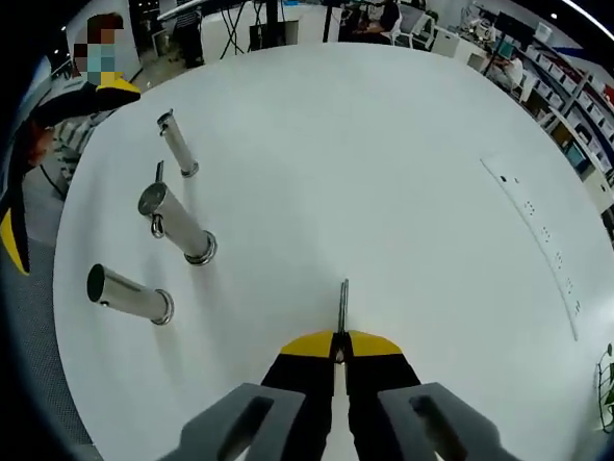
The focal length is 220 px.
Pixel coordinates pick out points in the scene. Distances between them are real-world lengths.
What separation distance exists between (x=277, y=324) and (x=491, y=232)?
20.3cm

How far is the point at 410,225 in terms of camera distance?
0.157 meters

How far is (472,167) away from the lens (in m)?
0.195

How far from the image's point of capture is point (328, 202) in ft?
0.542

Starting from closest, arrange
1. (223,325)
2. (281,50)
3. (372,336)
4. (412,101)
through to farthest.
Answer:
(372,336), (223,325), (412,101), (281,50)

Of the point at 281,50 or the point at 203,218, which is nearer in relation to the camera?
the point at 203,218

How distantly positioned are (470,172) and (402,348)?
0.662ft

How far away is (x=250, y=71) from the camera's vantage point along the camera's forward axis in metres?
0.289

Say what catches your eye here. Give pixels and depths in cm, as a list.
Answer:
- cotter pin (343, 304): 13.0 cm

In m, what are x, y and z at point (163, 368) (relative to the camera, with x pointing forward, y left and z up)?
(0.105, 0.102, -0.093)

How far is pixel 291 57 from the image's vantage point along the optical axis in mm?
319

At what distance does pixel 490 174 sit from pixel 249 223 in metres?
0.273

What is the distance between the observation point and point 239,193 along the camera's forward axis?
169 millimetres

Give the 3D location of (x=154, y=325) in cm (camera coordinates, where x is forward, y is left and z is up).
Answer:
(11.9, 11.2, -6.6)

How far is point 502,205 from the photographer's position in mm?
171

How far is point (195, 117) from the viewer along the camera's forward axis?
226 millimetres

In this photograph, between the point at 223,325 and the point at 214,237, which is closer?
the point at 223,325

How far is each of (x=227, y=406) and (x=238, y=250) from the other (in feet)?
0.361
